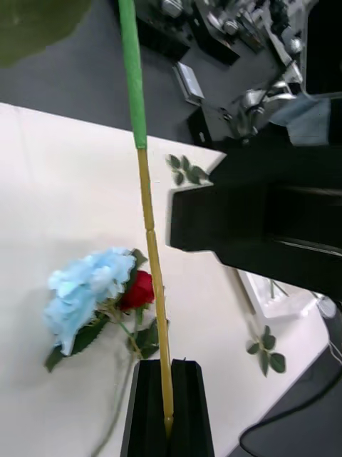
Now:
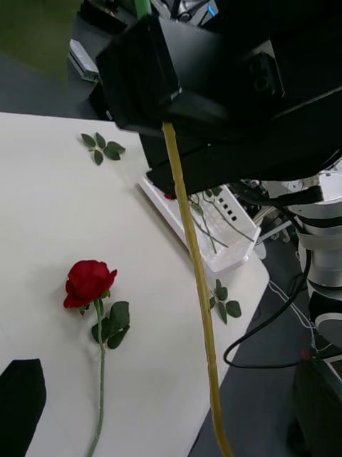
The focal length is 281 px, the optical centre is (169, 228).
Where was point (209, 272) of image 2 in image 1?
[260, 315]
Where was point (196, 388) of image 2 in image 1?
[215, 431]
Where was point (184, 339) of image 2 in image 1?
[216, 376]
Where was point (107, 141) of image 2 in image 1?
[191, 165]
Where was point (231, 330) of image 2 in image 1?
[269, 385]
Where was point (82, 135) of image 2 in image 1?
[170, 156]
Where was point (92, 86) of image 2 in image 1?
[194, 108]
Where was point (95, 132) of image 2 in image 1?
[182, 155]
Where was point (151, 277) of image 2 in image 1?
[199, 304]
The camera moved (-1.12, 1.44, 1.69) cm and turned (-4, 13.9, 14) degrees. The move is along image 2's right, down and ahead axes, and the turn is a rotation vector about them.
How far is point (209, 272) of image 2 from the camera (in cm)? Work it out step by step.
Match in image 1: (260, 315)
Lens distortion: small
Corrected for the turn = (260, 315) rotated by (4, -13.9, -14) degrees = (203, 275)
Shift in x = 203 - 209 = -6 px, too small to triangulate
Depth by eye: about 75.1 cm
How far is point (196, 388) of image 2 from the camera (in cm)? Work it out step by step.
Match in image 1: (215, 431)
Lens distortion: small
Corrected for the turn = (215, 431) rotated by (4, -13.9, -14) degrees = (189, 390)
Shift in x = 189 - 196 = -7 px, too small to triangulate
Depth by eye: about 54.8 cm
